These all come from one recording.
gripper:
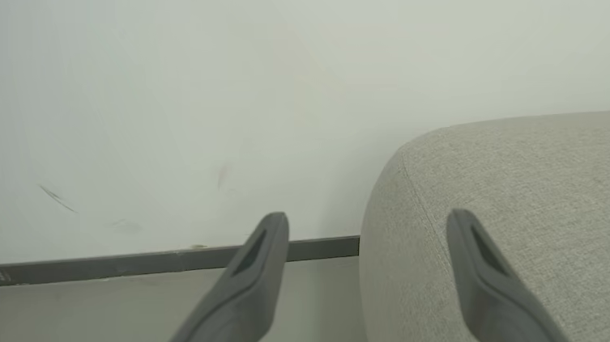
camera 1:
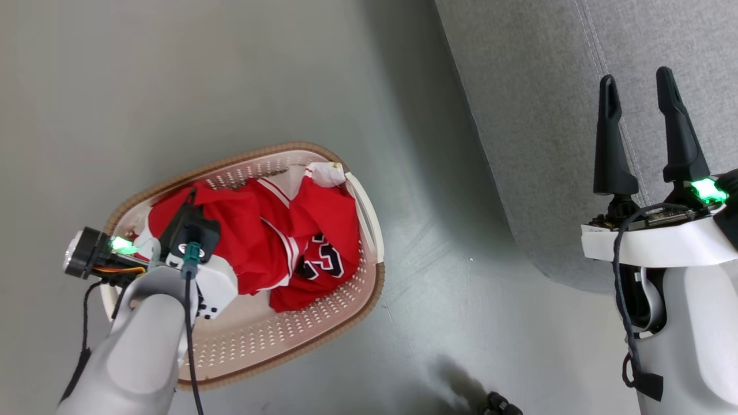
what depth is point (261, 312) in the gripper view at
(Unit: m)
Around 0.087 m

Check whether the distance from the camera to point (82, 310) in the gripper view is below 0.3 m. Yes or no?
No

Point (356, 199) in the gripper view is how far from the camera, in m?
Around 0.684 m

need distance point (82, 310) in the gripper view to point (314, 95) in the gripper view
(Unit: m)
Around 0.531 m

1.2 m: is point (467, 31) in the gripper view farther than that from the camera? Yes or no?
No

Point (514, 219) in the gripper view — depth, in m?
Around 0.251 m

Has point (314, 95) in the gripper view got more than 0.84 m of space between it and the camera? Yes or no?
No

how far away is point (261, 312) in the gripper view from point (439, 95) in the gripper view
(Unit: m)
Around 0.565 m

